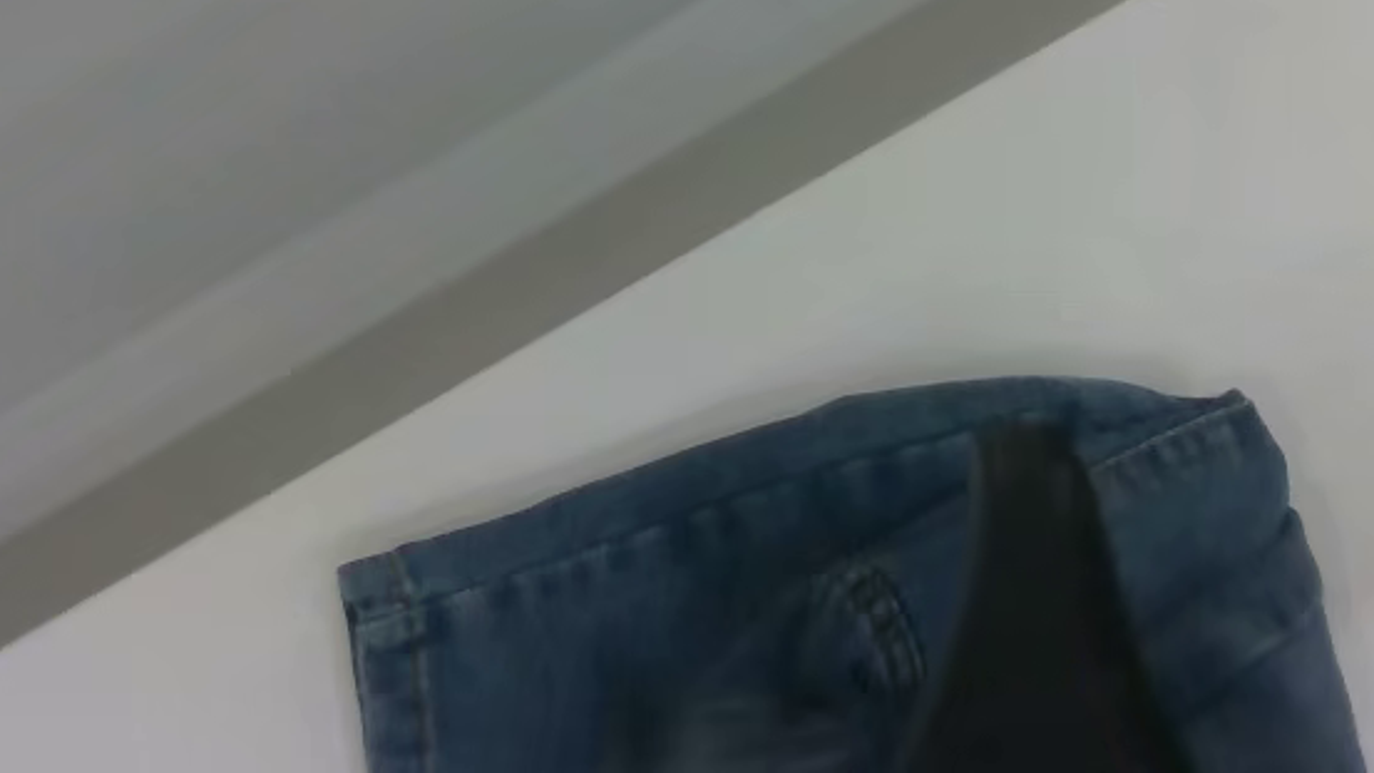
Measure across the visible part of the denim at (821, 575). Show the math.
Physical span ≈ 29.2 cm
Edges: (341, 575), (1318, 575)
Span in pixels = 1318 - 341 = 977 px
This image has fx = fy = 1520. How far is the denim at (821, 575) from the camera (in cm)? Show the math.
Distance = focal length · physical span / span in pixels = 1520 · 29.2 / 977 = 45.4 cm
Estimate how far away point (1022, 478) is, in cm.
11.5
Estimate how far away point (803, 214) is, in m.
0.499
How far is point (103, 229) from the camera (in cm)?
44.2
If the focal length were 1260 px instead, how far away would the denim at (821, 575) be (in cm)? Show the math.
Distance = focal length · physical span / span in pixels = 1260 · 29.2 / 977 = 37.7 cm
